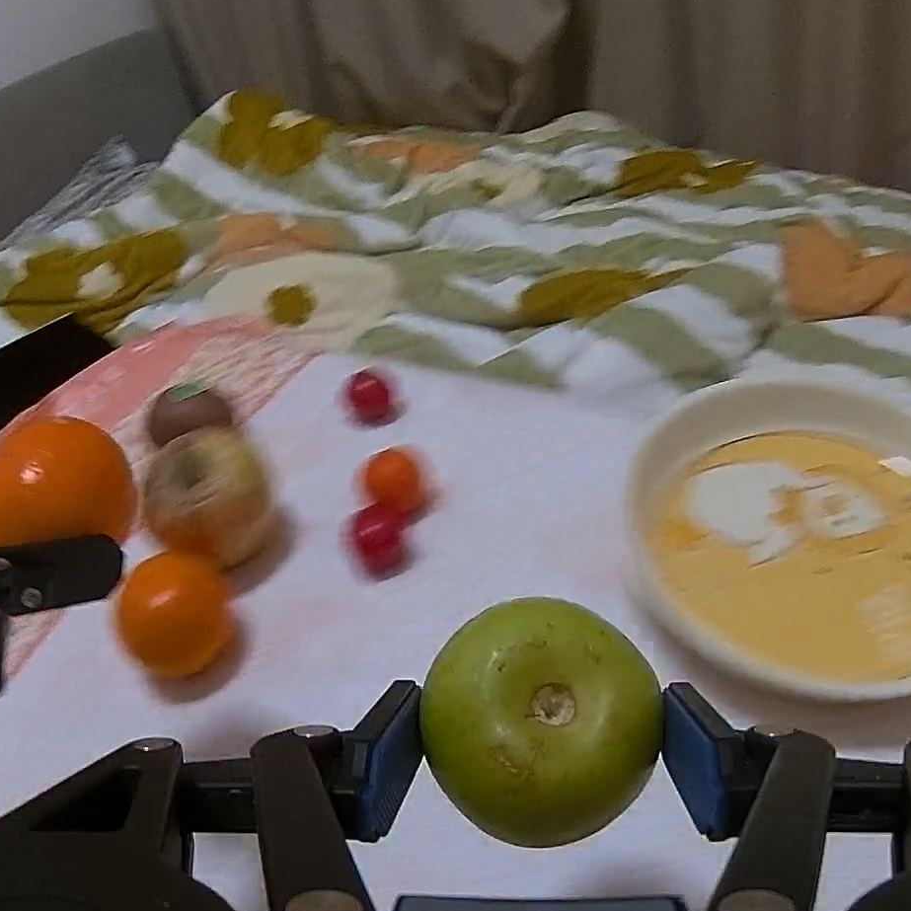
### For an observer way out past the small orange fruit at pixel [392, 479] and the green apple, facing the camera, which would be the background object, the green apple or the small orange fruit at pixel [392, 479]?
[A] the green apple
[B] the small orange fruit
A

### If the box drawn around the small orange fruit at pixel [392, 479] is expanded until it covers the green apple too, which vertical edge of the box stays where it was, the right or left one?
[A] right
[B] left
B

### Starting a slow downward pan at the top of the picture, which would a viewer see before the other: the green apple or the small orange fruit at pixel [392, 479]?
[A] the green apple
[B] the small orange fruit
B

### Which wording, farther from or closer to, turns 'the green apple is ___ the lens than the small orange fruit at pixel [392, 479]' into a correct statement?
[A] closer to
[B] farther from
A

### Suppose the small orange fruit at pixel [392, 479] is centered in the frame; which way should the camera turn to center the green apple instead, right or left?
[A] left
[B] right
B

